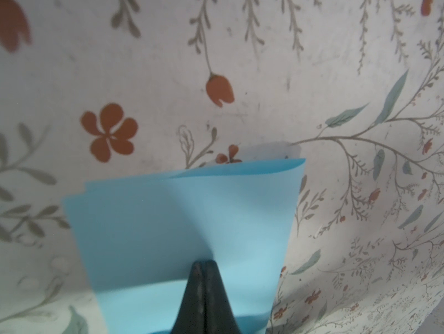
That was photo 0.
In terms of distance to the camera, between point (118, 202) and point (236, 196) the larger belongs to point (236, 196).
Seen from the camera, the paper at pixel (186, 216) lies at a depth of 3.1 inches.
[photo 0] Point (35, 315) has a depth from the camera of 2.6 inches.
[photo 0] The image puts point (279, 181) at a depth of 3.7 inches.
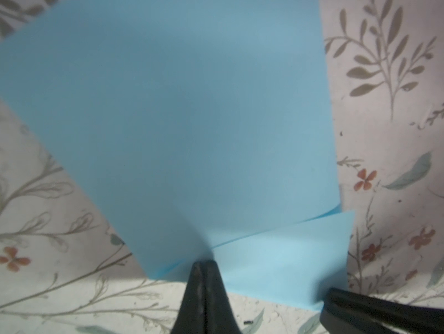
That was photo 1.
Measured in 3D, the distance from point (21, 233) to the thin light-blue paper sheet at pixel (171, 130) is 2.9 inches.
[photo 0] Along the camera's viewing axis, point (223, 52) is 2.5 inches out.
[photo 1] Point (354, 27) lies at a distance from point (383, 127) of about 1.8 inches.
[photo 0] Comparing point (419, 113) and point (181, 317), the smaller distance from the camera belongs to point (181, 317).
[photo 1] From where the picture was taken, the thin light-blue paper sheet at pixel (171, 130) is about 2.8 inches away.
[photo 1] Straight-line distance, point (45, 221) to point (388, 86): 6.1 inches.
